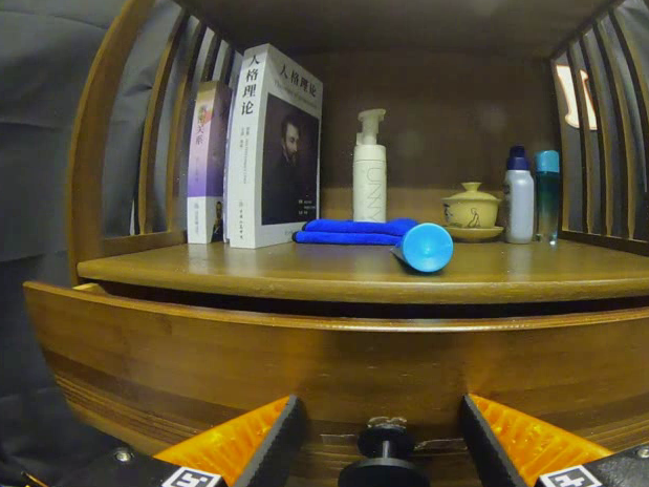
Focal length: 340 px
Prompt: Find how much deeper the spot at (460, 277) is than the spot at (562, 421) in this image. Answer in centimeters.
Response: 7.6 centimetres.

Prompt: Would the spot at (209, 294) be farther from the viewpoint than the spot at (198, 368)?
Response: Yes.

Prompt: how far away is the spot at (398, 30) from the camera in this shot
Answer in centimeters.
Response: 42.9 centimetres.

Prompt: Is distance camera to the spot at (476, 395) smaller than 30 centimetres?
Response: Yes.

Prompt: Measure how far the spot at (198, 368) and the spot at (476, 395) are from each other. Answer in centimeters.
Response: 13.5 centimetres.

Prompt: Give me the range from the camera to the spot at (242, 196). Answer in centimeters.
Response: 35.5 centimetres.

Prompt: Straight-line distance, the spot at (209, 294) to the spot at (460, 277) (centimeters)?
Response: 16.1 centimetres.

